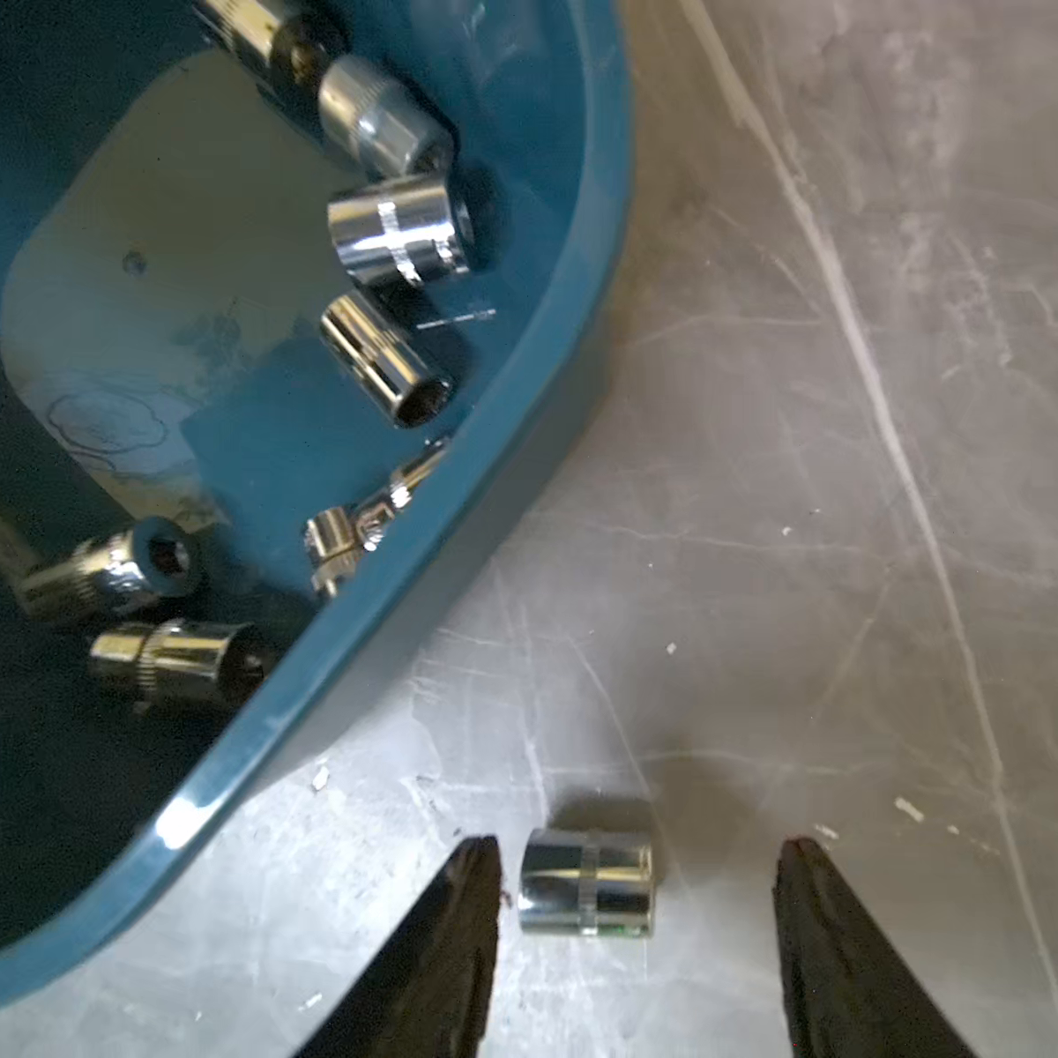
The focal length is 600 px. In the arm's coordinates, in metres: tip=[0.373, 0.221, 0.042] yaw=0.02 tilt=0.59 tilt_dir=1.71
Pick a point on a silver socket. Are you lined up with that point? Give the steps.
Silver socket: pixel (123, 570)
Where the gripper would land: (636, 802)
Gap right in the image ≈ -0.106 m
Gap up in the image ≈ 0.046 m
Image right, in the arm's axes = (cos(yaw), sin(yaw)) = (cos(0.02), sin(0.02)) = (1.000, 0.020)
Image up, in the arm's axes = (-sin(yaw), cos(yaw)) = (-0.020, 1.000)
Move = gap right · image right + gap up · image up = -0.106 · (1.000, 0.020) + 0.046 · (-0.020, 1.000) = (-0.107, 0.044) m
New position = tip + move = (0.373, 0.221) + (-0.107, 0.044) = (0.266, 0.265) m
Distance to move = √((-0.107)² + 0.044²) = 0.116 m
Lined up (within 0.02 m)? 0.116 ≥ 0.02, so no
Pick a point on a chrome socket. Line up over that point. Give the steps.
Chrome socket: pixel (399, 226)
Where the gripper would land: (636, 802)
Gap right in the image ≈ -0.049 m
Gap up in the image ≈ 0.113 m
Image right, in the arm's axes = (cos(yaw), sin(yaw)) = (cos(0.02), sin(0.02)) = (1.000, 0.020)
Image up, in the arm's axes = (-sin(yaw), cos(yaw)) = (-0.020, 1.000)
Move = gap right · image right + gap up · image up = -0.049 · (1.000, 0.020) + 0.113 · (-0.020, 1.000) = (-0.051, 0.112) m
New position = tip + move = (0.373, 0.221) + (-0.051, 0.112) = (0.322, 0.333) m
Distance to move = √((-0.051)² + 0.112²) = 0.123 m
Lined up to begin with (within 0.02 m)? 0.123 ≥ 0.02, so no
